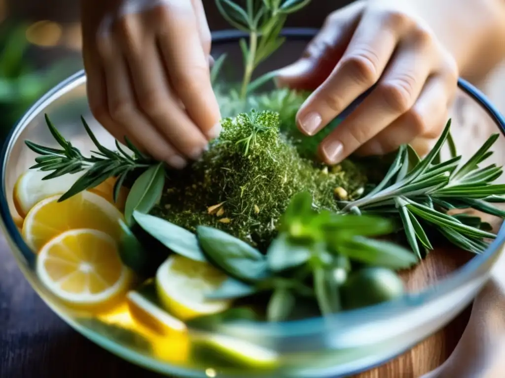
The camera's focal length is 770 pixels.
In the real world, the longest dimension of the citrus slice at pixel (x=69, y=217) is about 0.06 m.
A grasp on the rosemary sprig at pixel (x=88, y=164) requires a jaw opening of about 0.04 m.
The actual length of the chopped herbs is close to 0.12 m.
Of the lime slice at pixel (x=234, y=352) and the citrus slice at pixel (x=69, y=217), the lower depth value goes to the lime slice.
Measured point to point, the chopped herbs at pixel (x=249, y=181) and the citrus slice at pixel (x=69, y=217) are 0.11 m apart.
From the viewpoint of this photo, the rosemary sprig at pixel (x=88, y=164) is 0.48 m away.
